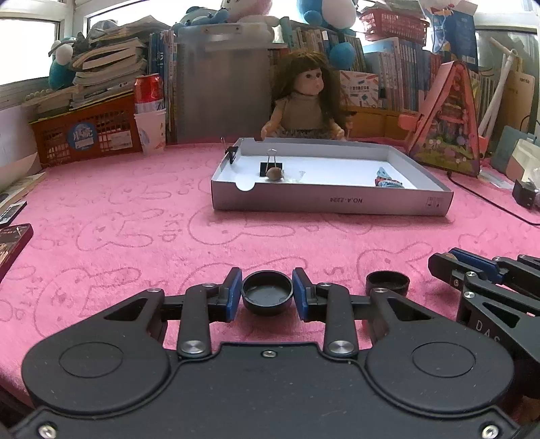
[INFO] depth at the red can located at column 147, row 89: 44.3 cm
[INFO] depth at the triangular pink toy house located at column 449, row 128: 42.3 cm
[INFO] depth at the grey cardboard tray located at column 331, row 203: 27.0 cm
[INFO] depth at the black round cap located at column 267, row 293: 15.7 cm
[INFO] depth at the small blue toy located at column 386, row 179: 34.4 cm
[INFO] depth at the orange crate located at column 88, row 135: 51.5 cm
